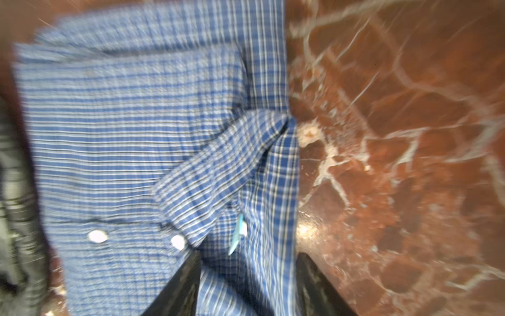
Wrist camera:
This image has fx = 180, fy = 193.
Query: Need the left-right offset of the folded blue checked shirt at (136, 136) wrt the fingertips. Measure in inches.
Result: Left: 3.2 in
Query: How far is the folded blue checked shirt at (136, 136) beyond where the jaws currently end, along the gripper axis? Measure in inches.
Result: 2.3 in
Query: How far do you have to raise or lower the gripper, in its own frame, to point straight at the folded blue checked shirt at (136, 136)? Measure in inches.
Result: Up: 1.7 in
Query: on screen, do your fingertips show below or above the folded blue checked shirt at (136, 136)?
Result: Below
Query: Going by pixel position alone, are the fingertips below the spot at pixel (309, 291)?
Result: No
